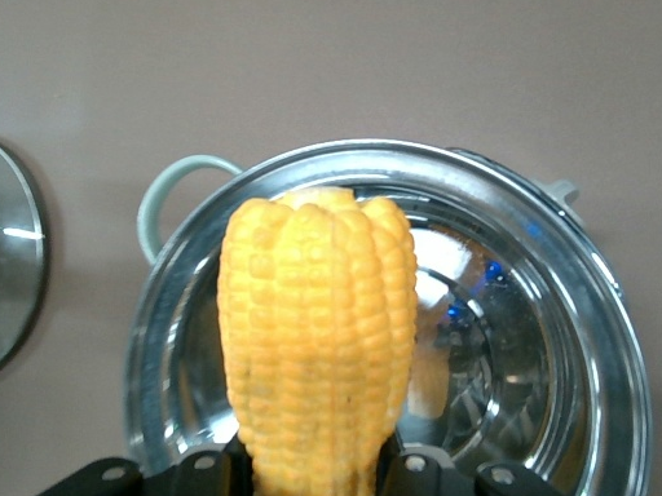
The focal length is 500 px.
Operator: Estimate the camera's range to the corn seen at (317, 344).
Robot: 11.8 centimetres.
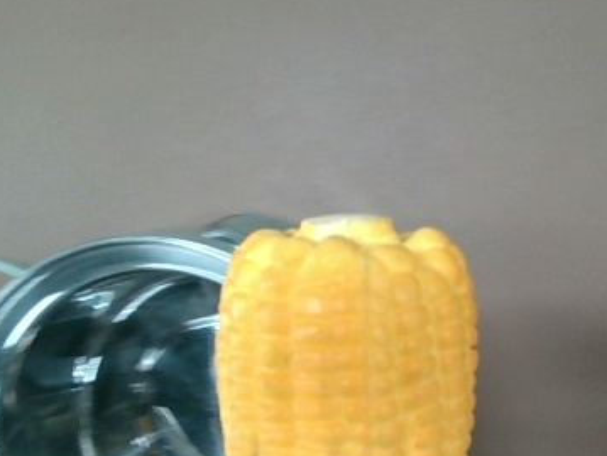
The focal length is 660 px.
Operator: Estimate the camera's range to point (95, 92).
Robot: 48.9 centimetres.
